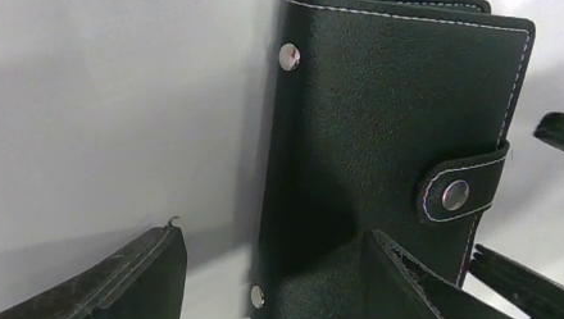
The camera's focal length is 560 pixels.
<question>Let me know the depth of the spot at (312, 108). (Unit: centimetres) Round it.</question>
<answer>14 cm</answer>
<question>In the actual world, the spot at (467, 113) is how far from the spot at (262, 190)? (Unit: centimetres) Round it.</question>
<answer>6 cm</answer>
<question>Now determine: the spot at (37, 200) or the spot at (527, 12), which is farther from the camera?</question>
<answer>the spot at (527, 12)</answer>
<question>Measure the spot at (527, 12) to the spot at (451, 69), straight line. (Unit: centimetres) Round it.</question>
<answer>5 cm</answer>
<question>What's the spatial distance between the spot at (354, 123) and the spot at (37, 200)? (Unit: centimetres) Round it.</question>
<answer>8 cm</answer>
